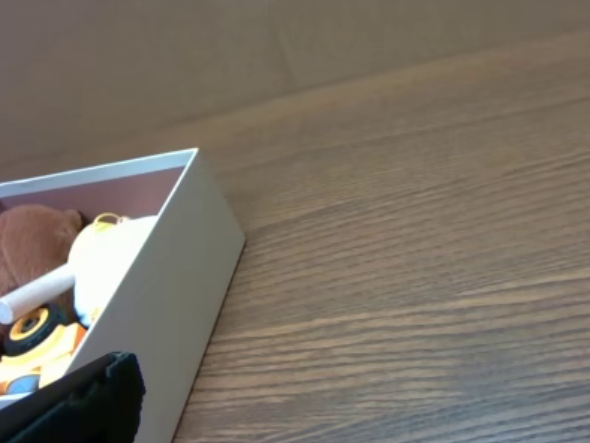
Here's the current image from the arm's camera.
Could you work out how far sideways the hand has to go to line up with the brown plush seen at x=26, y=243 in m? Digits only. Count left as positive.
0.229
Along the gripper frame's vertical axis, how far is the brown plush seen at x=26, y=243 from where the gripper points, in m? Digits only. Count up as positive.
-0.088
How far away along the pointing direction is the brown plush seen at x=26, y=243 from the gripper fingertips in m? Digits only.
0.210
